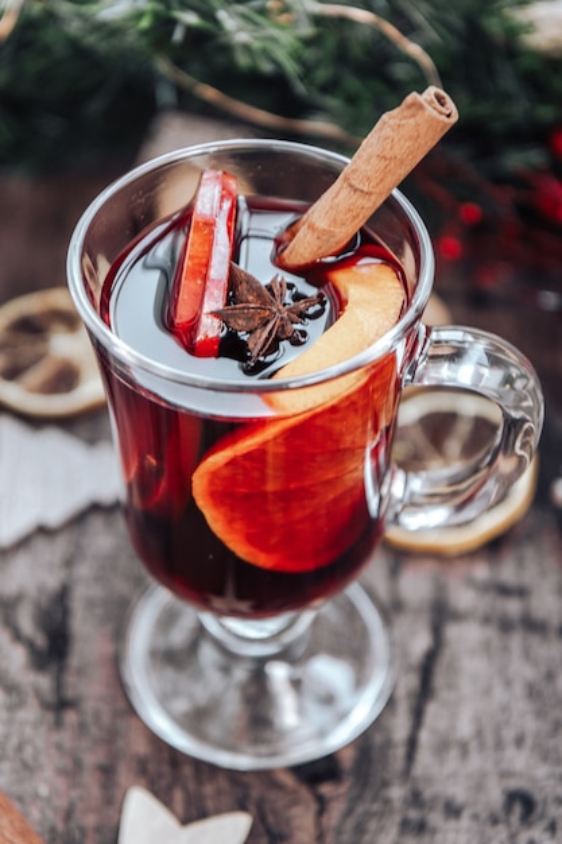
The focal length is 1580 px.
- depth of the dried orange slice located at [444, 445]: 17.7 inches.
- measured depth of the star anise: 13.1 inches.
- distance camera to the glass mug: 12.9 inches.
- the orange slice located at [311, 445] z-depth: 12.8 inches.
